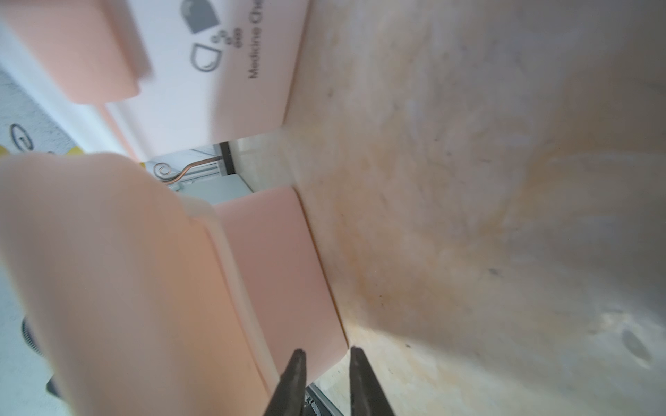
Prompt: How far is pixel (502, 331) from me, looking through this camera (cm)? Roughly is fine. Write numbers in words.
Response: ten centimetres

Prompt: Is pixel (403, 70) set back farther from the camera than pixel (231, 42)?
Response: no

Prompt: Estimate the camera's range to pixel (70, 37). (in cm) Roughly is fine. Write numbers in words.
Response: nine centimetres

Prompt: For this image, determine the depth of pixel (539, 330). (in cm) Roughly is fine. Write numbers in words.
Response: nine centimetres

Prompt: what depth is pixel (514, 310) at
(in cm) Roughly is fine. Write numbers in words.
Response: ten centimetres

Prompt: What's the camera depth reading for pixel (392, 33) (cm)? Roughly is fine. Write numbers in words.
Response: ten centimetres

